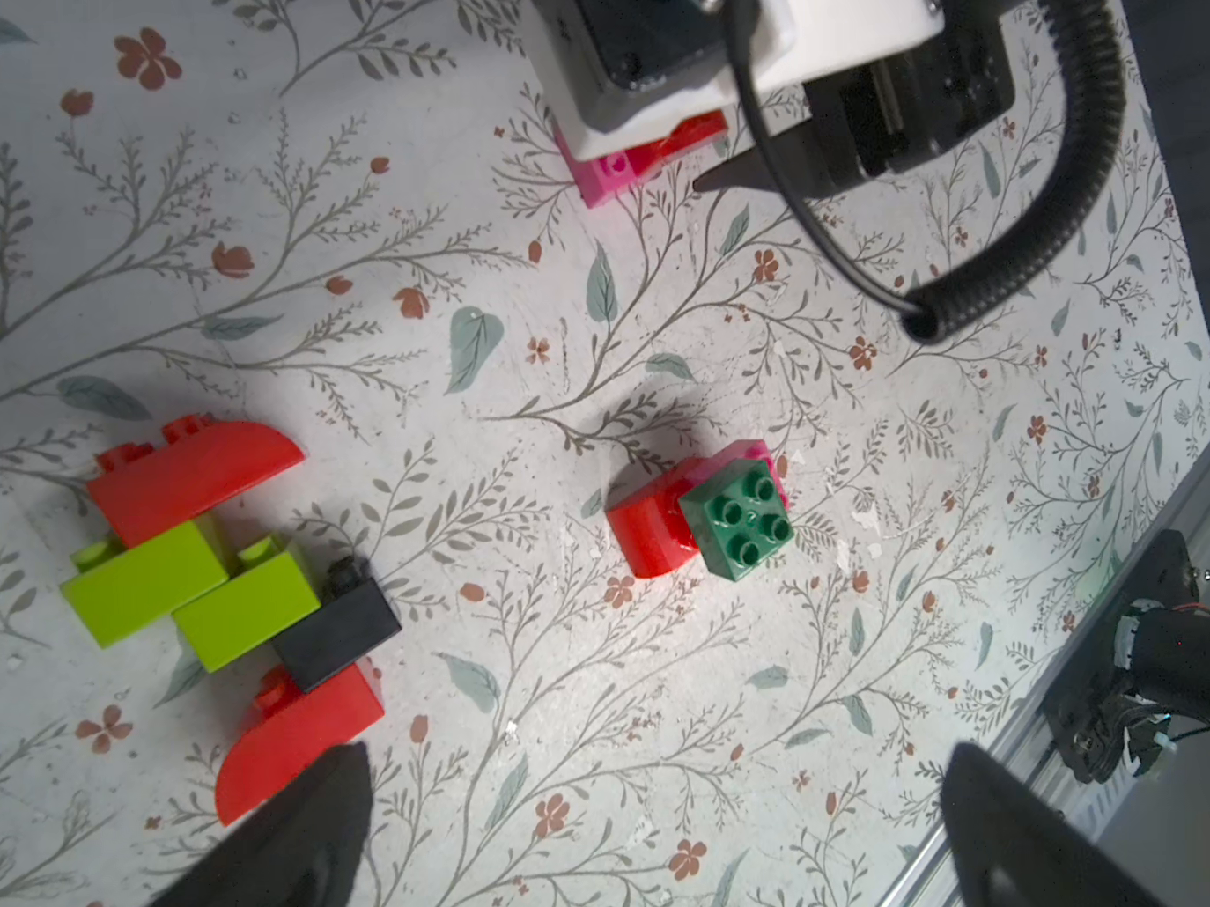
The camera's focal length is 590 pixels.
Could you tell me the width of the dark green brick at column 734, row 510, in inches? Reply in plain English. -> About 1.4 inches.
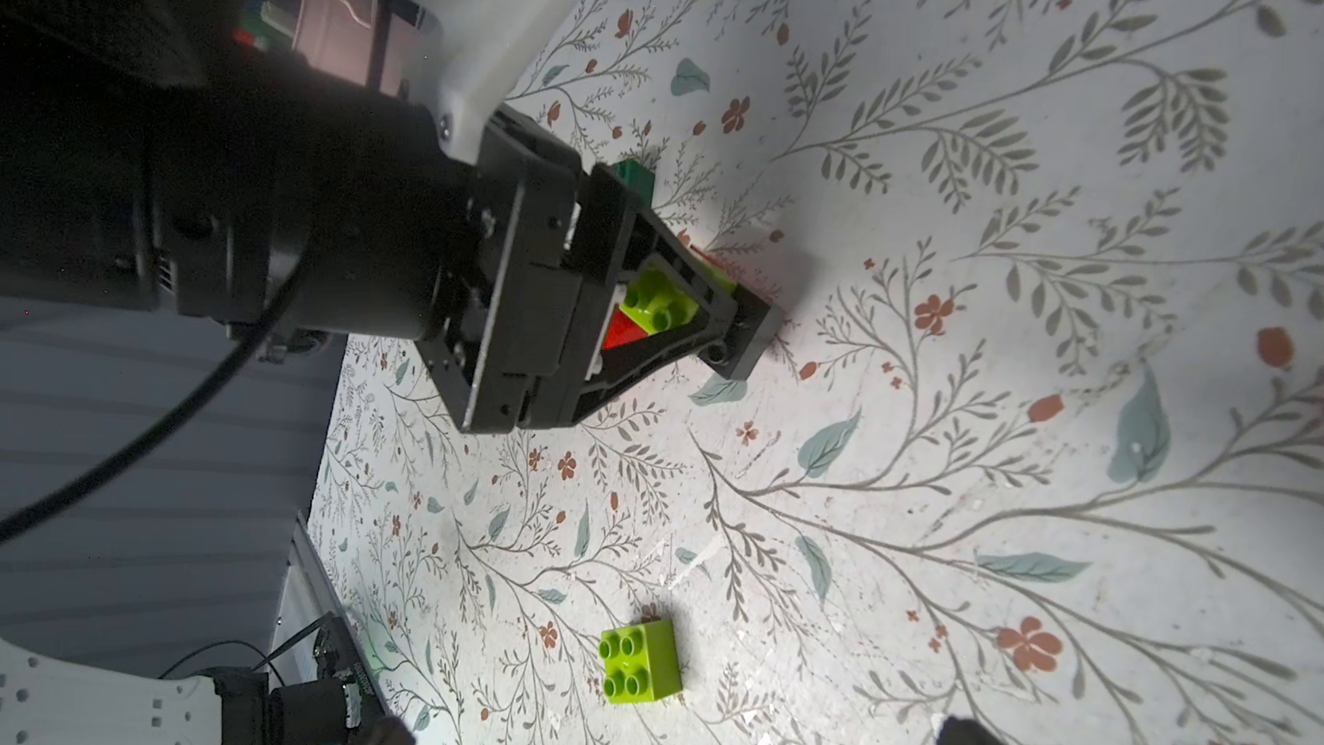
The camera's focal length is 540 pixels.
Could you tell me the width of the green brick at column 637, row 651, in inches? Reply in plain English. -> About 1.4 inches.
